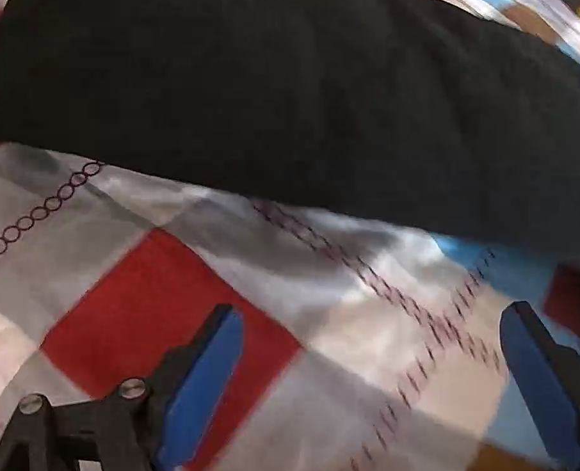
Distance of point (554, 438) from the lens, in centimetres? It's about 6.3 centimetres away.
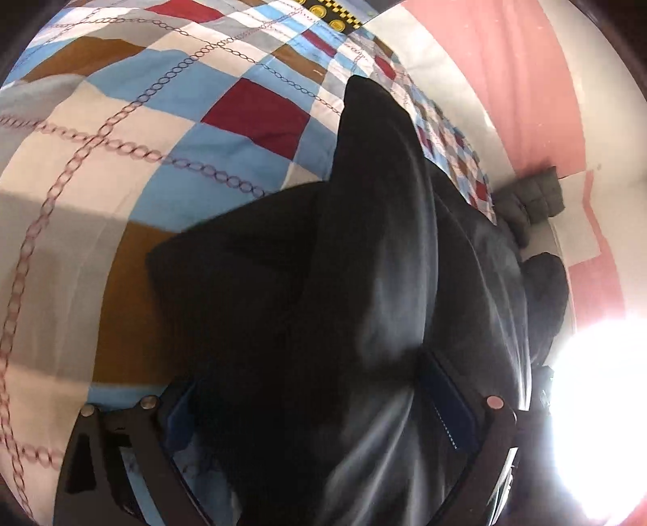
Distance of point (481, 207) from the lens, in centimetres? It's about 73.7 centimetres away.
